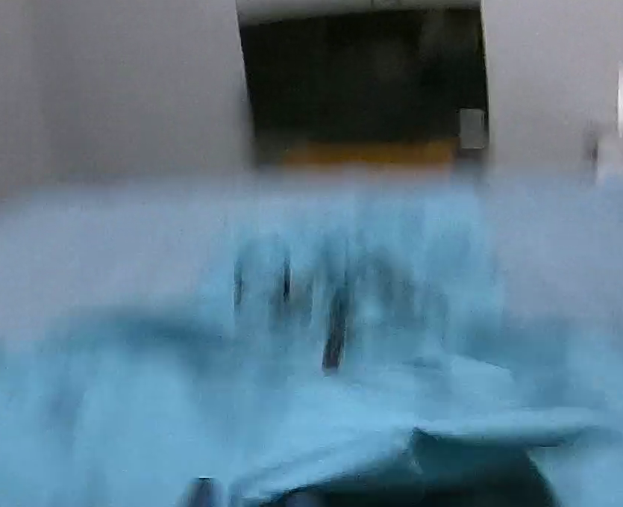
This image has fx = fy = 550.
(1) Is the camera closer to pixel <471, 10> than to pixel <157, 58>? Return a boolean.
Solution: True
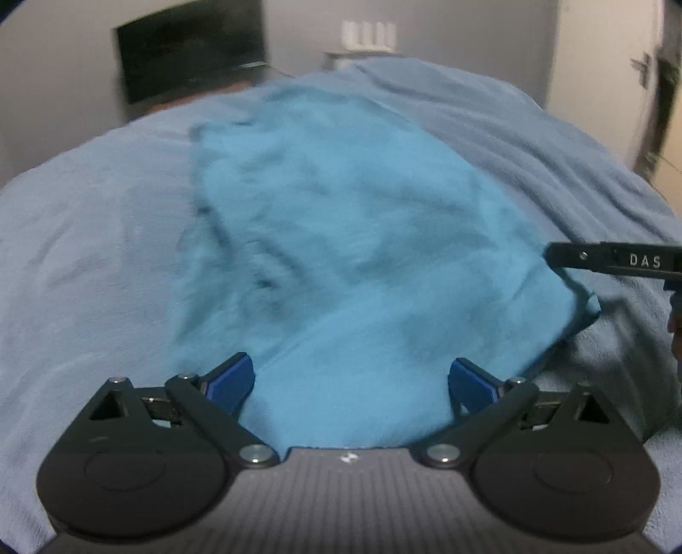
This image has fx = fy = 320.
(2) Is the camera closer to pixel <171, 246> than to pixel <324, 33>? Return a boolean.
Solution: True
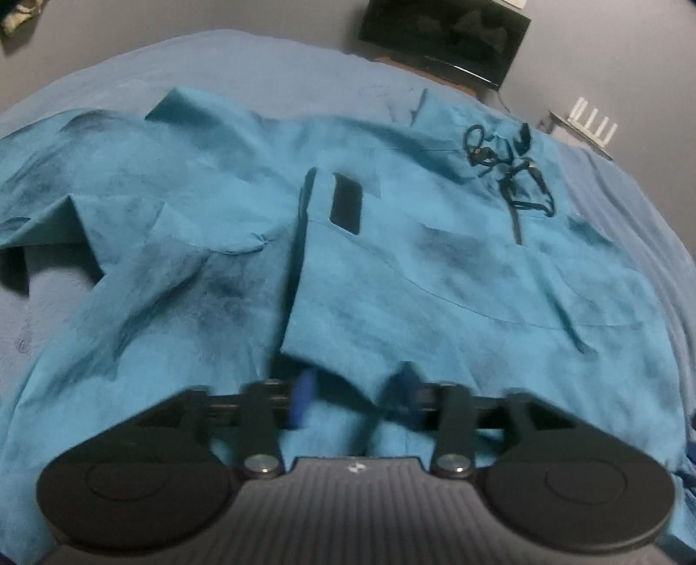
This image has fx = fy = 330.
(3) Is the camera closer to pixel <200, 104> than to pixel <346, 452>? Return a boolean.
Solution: False
